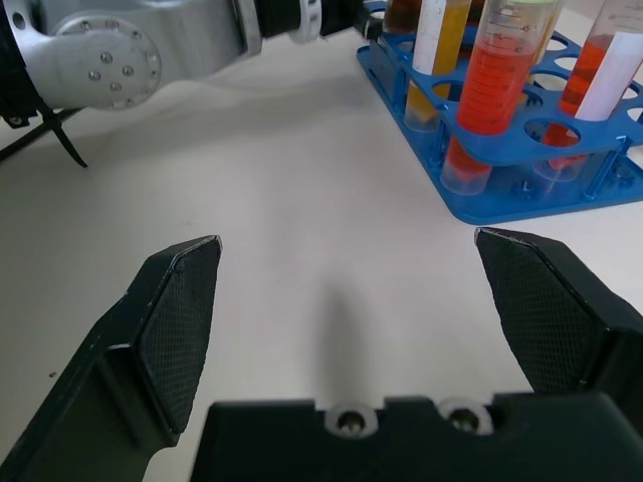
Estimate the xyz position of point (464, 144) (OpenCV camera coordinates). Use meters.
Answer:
(0.076, -0.050, 0.202)

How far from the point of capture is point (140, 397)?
0.209 feet

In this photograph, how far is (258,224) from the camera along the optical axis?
219mm

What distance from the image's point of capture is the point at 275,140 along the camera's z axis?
0.915 ft

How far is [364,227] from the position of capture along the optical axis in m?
0.219

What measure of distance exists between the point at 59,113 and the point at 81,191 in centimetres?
10.1

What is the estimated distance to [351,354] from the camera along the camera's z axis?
16.5 centimetres

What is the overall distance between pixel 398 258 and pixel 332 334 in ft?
0.186

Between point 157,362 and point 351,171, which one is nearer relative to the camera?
point 157,362

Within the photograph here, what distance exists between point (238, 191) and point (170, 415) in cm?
18.3

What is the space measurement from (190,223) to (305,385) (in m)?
0.114

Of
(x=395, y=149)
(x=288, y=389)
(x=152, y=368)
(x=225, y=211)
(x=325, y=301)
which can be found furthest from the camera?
(x=395, y=149)

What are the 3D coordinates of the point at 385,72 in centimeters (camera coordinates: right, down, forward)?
(5.4, -13.2, 30.9)

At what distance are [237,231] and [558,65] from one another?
23.3cm

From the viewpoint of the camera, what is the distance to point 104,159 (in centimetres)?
26.3

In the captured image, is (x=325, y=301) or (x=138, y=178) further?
(x=138, y=178)

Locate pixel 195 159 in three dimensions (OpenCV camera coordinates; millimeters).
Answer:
(-80, -54, 262)

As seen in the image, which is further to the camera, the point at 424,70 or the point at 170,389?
the point at 424,70

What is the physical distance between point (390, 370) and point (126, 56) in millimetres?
205

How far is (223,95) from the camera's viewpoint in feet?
1.063

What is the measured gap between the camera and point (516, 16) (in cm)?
16.5

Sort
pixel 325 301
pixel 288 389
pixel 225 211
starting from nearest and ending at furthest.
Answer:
pixel 288 389, pixel 325 301, pixel 225 211

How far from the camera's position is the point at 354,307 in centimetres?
18.2
